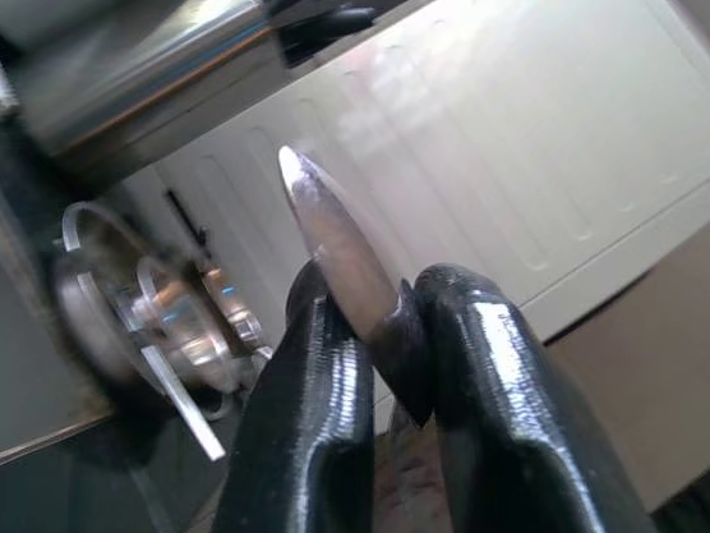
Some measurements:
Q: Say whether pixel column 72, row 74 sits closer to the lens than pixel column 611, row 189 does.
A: yes
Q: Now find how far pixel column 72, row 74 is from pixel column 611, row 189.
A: 73.3 centimeters
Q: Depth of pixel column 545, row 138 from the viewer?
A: 78.7 centimeters
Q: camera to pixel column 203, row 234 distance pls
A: 72.9 centimeters
